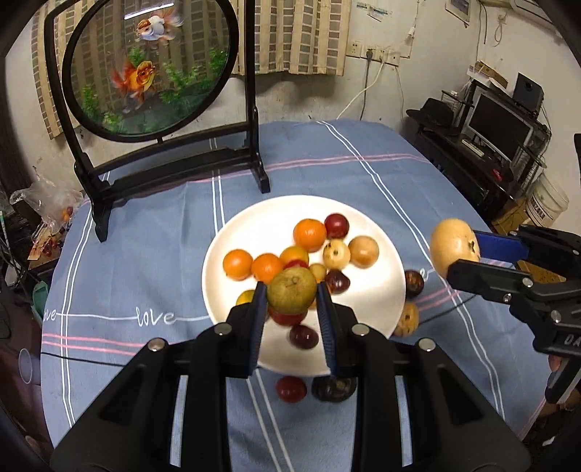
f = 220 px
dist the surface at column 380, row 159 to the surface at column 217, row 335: 49.7 cm
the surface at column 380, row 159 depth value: 46.4 cm
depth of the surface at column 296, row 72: 70.5 cm
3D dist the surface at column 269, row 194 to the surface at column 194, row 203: 14.0 cm
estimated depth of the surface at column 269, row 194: 40.3 cm
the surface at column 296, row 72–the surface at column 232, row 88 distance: 31.4 cm
